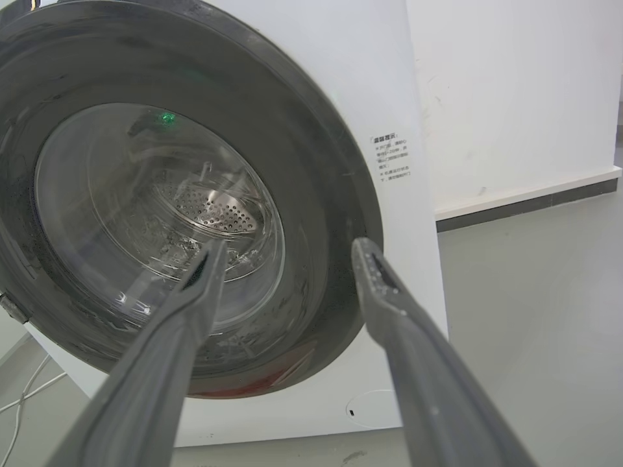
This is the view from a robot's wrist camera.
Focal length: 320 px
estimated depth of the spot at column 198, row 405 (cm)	53.2
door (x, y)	column 290, row 246
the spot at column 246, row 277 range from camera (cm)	43.5
